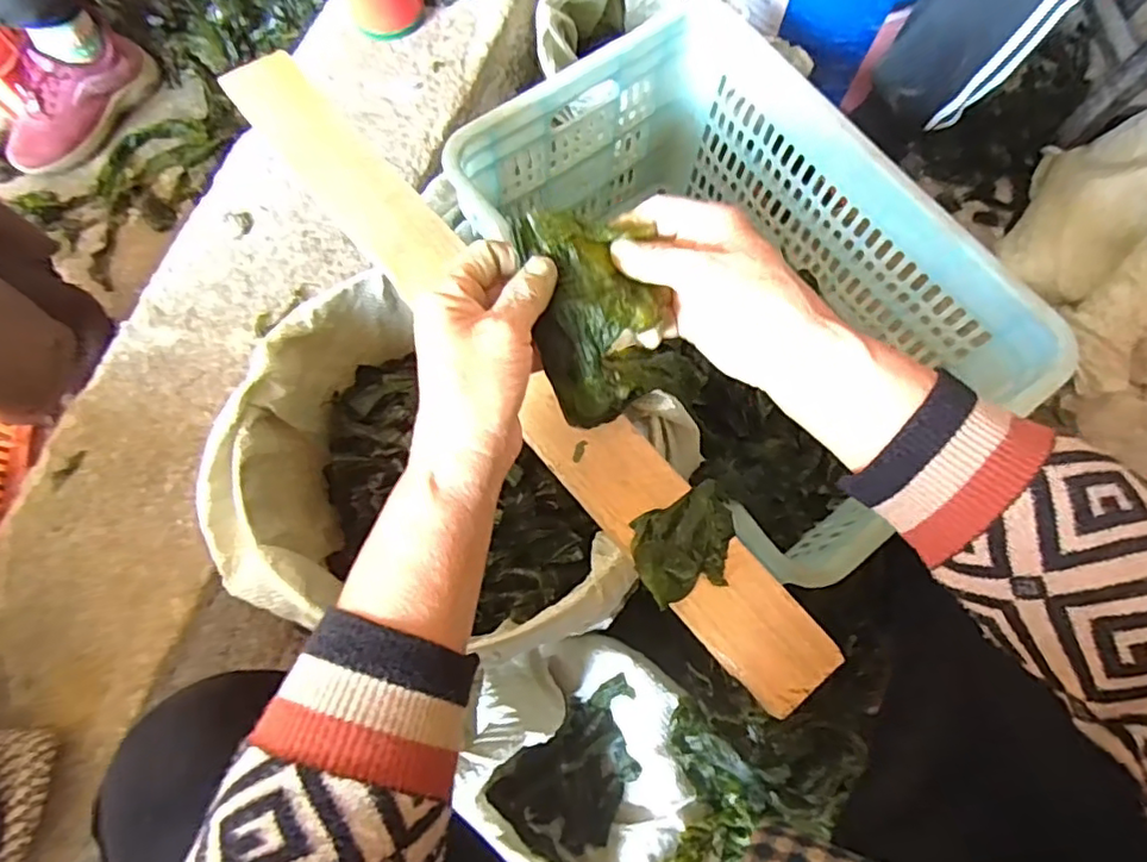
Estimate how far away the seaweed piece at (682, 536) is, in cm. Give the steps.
Edge pixels: (632, 561), (733, 522)
Actual span: about 6.4 cm
Span in the image = sqrt((733 - 632)^2 + (561 - 522)^2) = 108 px
Focal length: about 660 px
Depth = focal length * actual span / span in the image = 660 * 6.4 / 108 = 39.1 cm
